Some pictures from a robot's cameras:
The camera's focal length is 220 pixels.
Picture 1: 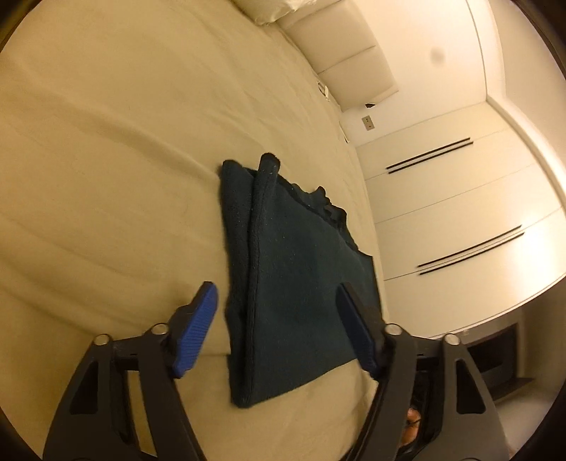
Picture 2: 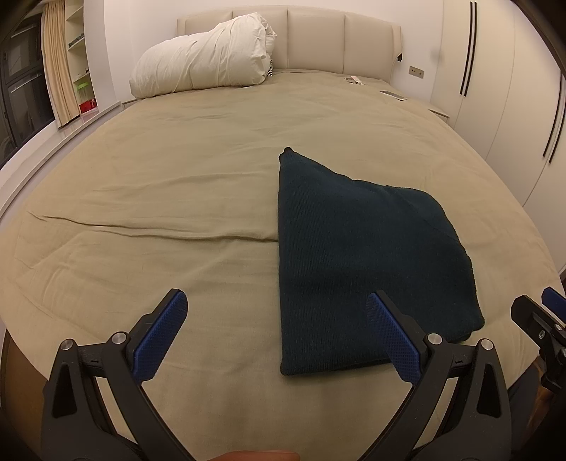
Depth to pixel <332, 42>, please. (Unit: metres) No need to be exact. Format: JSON {"value_m": 1.2}
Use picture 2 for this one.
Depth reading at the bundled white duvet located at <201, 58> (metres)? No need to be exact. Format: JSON {"value_m": 0.9}
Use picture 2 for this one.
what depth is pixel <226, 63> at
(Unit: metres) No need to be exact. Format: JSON {"value_m": 0.9}
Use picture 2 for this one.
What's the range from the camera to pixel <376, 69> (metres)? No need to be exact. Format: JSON {"value_m": 1.3}
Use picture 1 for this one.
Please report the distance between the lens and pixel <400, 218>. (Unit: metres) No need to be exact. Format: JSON {"value_m": 1.6}
